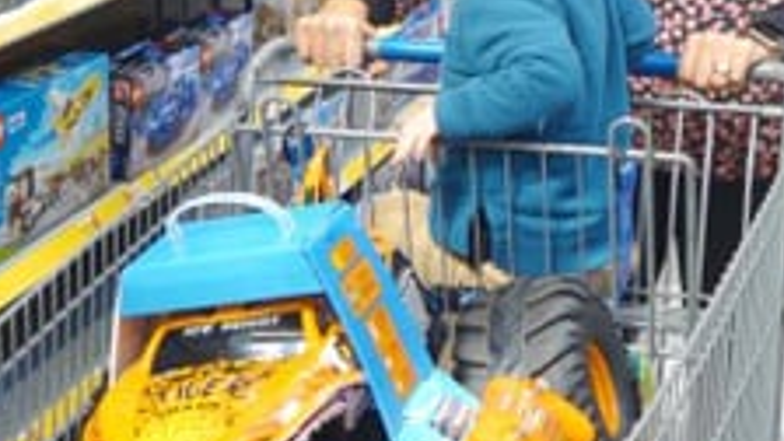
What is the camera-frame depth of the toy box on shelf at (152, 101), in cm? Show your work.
Opposite edges: (136, 43), (136, 174)
True size parallel to the image plane: about 23.1 cm
Size in pixels = 174 - 43 = 131 px
Focal length: about 1990 px
Depth = focal length * true size / size in pixels = 1990 * 23.1 / 131 = 350.9 cm
